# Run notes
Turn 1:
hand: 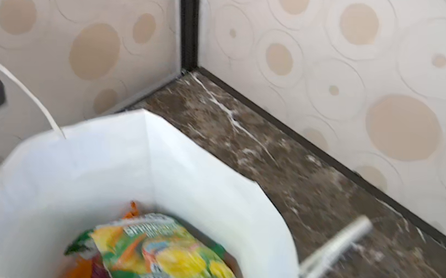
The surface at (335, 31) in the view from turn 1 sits 585 mm from the camera.
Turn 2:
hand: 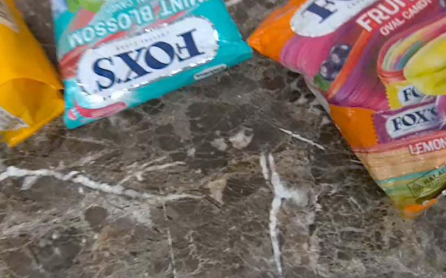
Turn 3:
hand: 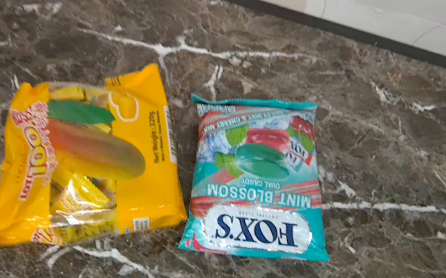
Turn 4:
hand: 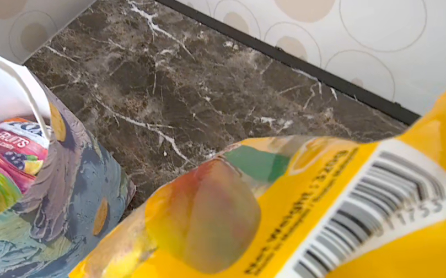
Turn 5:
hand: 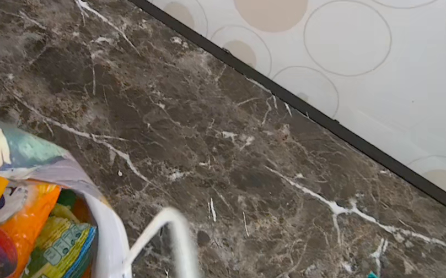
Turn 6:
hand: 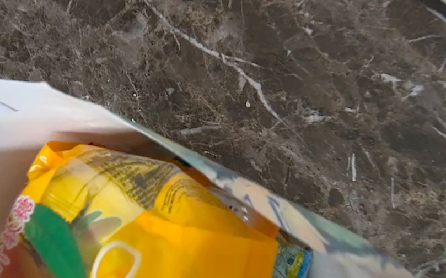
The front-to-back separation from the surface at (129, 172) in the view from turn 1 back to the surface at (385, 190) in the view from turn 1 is 299 mm.
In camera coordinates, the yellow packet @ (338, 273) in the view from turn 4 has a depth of 84 mm.
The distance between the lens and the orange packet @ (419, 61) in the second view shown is 220 mm.
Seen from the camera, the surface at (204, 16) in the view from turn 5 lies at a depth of 559 mm.
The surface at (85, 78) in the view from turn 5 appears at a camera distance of 477 mm.
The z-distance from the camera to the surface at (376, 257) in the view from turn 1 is 548 mm.
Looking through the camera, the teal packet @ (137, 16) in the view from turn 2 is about 247 mm away.
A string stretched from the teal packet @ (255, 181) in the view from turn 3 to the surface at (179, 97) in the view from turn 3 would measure 126 mm.
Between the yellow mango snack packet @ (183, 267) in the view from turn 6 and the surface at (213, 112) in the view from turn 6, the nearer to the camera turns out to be the yellow mango snack packet @ (183, 267) in the view from turn 6.
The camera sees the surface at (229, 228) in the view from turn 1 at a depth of 361 mm.
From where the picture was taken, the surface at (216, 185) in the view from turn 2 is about 246 mm away.
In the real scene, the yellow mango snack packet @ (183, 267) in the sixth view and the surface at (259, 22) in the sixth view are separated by 334 mm, point to point.
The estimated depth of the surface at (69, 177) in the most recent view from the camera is 166 mm.
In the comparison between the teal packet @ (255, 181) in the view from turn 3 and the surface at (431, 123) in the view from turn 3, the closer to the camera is the teal packet @ (255, 181) in the view from turn 3.
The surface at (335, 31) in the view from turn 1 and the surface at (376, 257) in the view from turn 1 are 313 mm apart.
